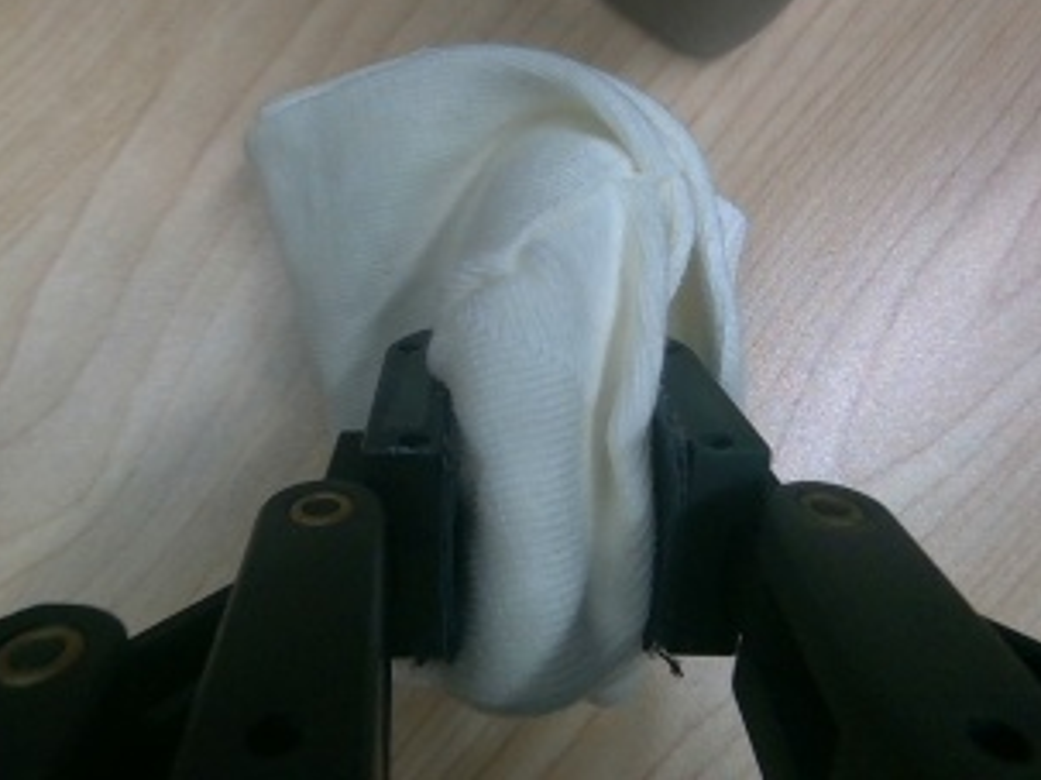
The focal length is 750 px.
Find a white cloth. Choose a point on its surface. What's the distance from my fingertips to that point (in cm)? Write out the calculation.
Where the fingertips would meet: pixel (531, 410), depth ≈ 11.2 cm
White cloth: pixel (503, 214), depth ≈ 9.0 cm
Forward = object depth - fingertip depth = 9.0 - 11.2 = -2.2 cm
Right of the fingertips ≈ -0.6 cm
Down from the fingertips ≈ -2.5 cm
Total distance = sqrt(forward^2 + right^2 + down^2) = sqrt((-2.2)^2 + (-0.6)^2 + (-2.5)^2) = 3.4 cm
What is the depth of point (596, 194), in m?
0.087
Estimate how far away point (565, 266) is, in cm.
8.6
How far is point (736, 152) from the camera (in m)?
0.126
